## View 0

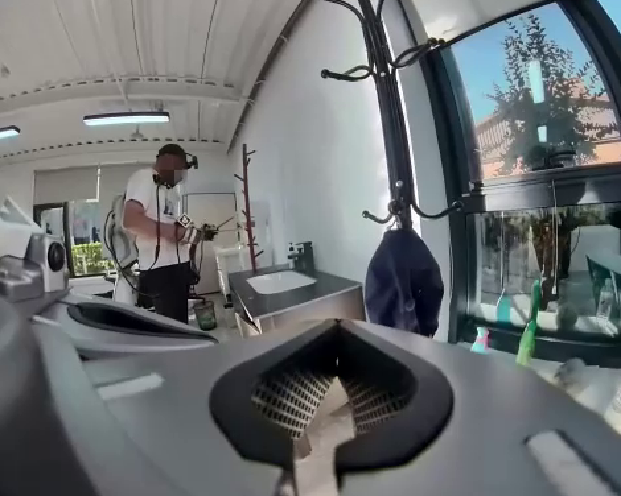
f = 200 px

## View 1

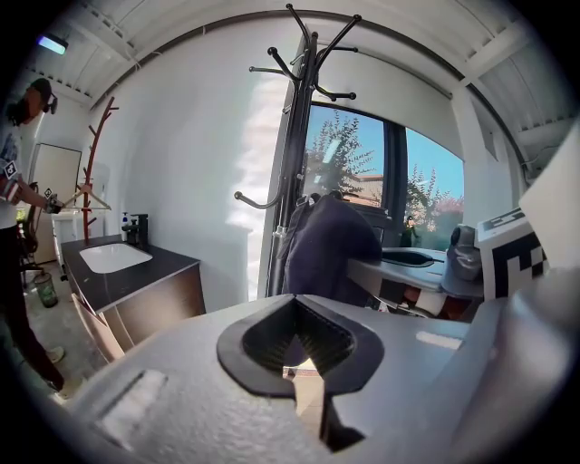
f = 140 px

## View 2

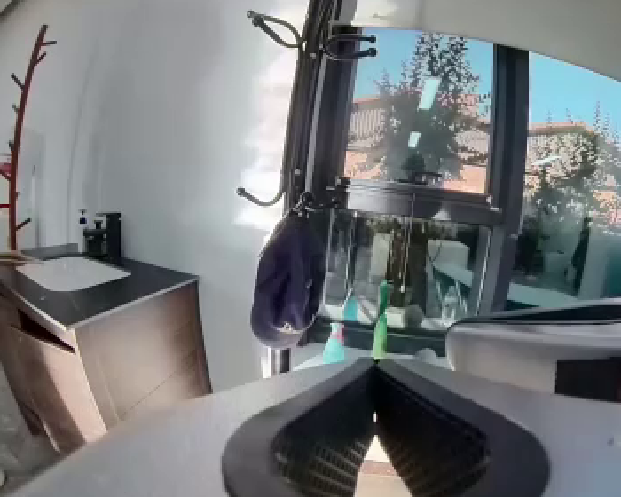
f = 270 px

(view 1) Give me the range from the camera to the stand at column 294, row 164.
Roughly 10.3 in.
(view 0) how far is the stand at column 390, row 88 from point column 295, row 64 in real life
Estimated: 54.4 in.
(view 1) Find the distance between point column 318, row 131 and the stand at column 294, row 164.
Estimated: 29.2 in.
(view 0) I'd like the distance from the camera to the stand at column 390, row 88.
That's 12.3 in.
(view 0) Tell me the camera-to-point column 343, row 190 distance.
About 34.1 in.
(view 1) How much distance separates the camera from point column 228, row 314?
It's roughly 2.8 in from the lens.
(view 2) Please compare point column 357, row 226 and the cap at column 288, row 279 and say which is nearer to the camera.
The cap at column 288, row 279, by the look of it.
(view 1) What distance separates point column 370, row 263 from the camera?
That's 4.5 in.
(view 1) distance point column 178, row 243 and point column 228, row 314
Straight line: 28.0 in.
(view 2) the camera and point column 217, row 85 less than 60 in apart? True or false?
true
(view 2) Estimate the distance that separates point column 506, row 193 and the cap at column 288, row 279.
Around 34.5 in, point to point.
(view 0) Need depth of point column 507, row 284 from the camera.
Roughly 24.7 in.
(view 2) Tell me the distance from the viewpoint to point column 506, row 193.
Depth: 32.0 in.
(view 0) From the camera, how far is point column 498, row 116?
Looks like 17.7 in.
